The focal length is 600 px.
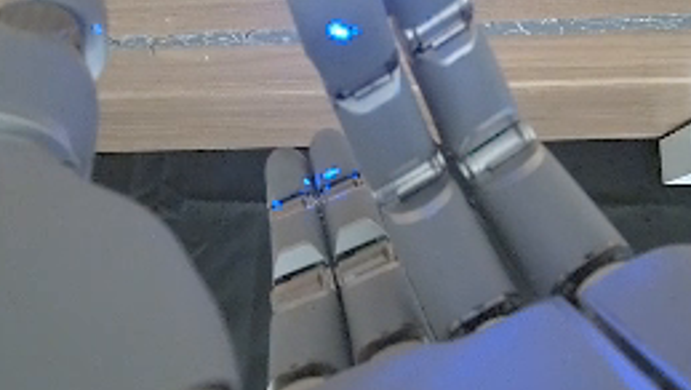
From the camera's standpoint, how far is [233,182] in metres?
0.612

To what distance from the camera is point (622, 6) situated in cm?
31.3

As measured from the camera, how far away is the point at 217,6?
12.65 inches

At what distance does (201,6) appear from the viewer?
0.322 metres

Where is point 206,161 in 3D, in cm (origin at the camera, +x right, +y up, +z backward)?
(-13.9, 3.1, -61.8)

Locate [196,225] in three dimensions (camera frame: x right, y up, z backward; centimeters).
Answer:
(-14.8, -2.9, -61.1)

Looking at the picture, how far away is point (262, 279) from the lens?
1.956 feet

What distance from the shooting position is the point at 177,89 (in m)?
0.440

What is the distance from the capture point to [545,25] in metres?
0.336

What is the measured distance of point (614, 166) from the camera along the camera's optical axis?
583 mm

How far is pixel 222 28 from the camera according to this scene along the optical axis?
13.53 inches

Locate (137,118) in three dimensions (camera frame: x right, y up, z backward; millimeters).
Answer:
(-171, 58, -509)
